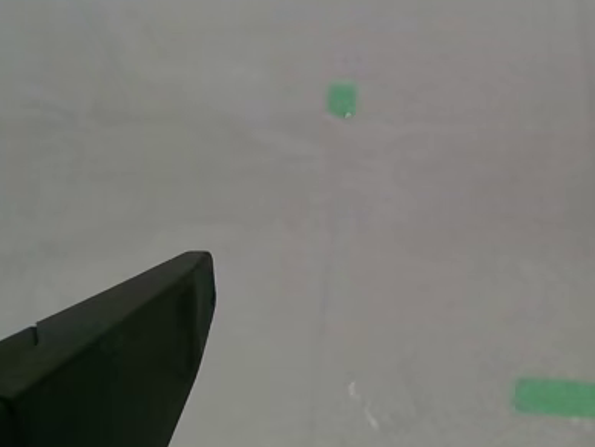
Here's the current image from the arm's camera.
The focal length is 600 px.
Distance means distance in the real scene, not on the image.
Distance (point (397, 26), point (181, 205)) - 19.7 cm
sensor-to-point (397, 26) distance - 42.2 cm
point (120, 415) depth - 8.2 cm
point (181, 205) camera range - 38.5 cm
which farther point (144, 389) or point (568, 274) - Point (568, 274)
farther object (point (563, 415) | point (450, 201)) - Point (450, 201)
